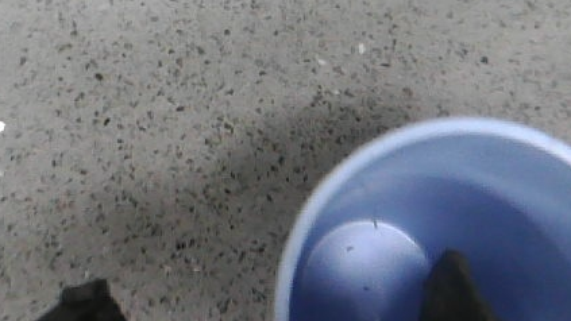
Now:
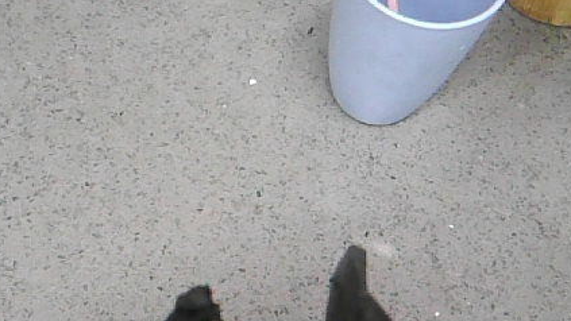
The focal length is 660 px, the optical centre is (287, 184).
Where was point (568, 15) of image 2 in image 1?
out of view
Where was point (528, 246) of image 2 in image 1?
out of view
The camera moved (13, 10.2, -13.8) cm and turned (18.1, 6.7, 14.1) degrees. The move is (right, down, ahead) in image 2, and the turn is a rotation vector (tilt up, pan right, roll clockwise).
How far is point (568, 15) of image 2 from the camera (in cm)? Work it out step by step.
Same point in image 1: out of view, so can't triangulate
Depth by eye: about 42.7 cm
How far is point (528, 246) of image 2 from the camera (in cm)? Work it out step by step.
Same point in image 1: out of view, so can't triangulate
Depth by eye: about 36.3 cm
